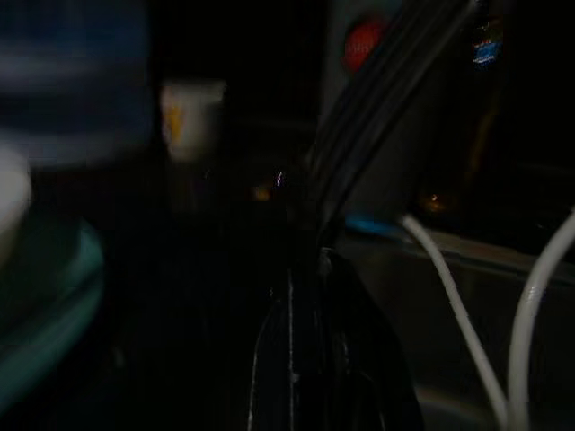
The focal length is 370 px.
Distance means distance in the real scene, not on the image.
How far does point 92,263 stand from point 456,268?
1.073ft

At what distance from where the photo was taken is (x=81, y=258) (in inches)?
9.37

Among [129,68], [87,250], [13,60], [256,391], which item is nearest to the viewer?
[256,391]

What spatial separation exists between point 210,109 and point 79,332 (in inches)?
13.36

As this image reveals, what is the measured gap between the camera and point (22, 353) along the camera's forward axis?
0.176 m

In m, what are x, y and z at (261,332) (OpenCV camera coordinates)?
(-0.005, 0.025, 0.074)

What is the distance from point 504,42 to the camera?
1.050 feet

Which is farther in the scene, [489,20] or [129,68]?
[129,68]

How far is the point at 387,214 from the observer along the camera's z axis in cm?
37.1

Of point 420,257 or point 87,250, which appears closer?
point 87,250

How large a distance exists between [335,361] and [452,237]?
1.168 ft

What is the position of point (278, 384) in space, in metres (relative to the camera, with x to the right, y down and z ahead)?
(-0.002, 0.031, 0.064)

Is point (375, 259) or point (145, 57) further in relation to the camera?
point (145, 57)

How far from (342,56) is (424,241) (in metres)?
0.197

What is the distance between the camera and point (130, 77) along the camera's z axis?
455 mm

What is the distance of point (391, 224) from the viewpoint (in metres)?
0.390

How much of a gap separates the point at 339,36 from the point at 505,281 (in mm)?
281

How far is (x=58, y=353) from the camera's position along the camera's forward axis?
17.9cm

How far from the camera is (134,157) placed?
482 millimetres

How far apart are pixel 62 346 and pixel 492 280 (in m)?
0.360

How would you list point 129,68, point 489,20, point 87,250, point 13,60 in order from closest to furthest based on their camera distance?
point 87,250, point 489,20, point 13,60, point 129,68

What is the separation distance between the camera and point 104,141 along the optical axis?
0.442 metres

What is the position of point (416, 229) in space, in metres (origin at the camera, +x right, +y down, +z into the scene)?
(0.133, 0.020, 0.373)
